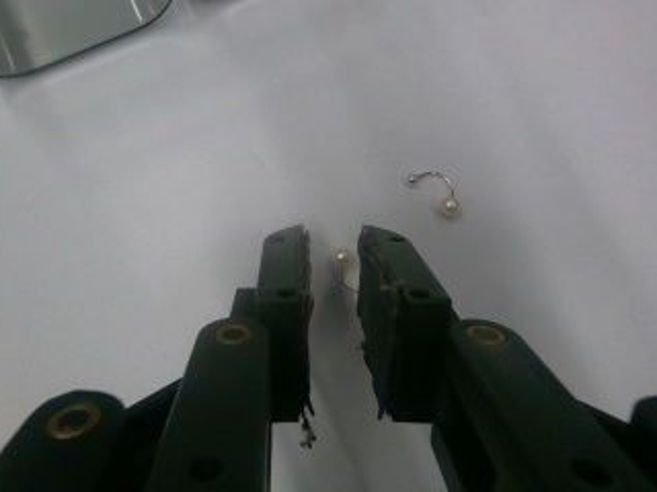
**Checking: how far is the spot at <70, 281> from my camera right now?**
about 111 mm

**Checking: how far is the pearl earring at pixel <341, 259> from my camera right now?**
about 122 mm

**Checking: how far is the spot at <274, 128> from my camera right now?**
about 124 mm

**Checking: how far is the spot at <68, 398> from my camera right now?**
about 58 mm

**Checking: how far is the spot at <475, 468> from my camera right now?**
about 62 mm

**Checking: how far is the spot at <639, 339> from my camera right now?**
about 131 mm

